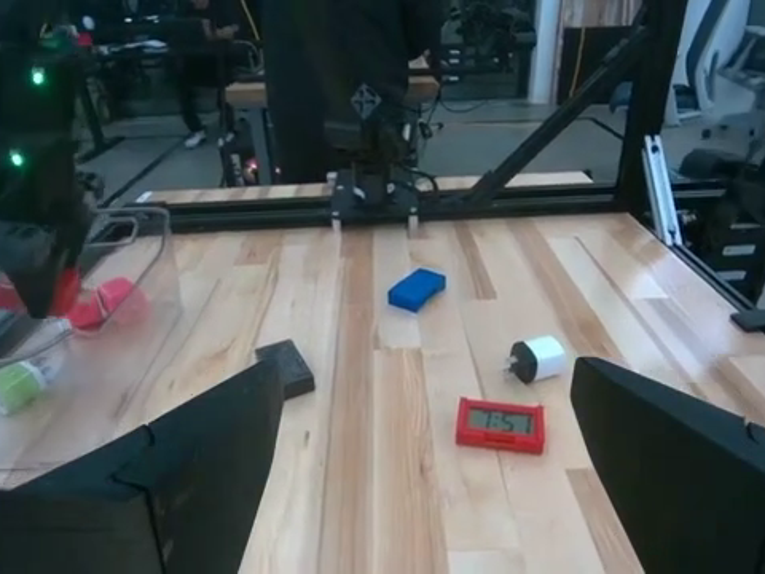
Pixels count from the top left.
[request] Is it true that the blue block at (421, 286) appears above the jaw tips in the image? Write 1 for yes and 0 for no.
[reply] 1
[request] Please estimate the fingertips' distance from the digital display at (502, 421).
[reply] About 29.3 cm
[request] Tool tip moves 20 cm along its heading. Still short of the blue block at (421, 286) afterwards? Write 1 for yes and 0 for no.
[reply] 1
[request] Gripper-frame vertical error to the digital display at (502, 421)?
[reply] Down 16.6 cm
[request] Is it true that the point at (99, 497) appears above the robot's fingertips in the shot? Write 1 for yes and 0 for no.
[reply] 0
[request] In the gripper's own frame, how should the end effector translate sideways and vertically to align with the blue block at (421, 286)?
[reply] Right 2.5 cm / down 12.9 cm
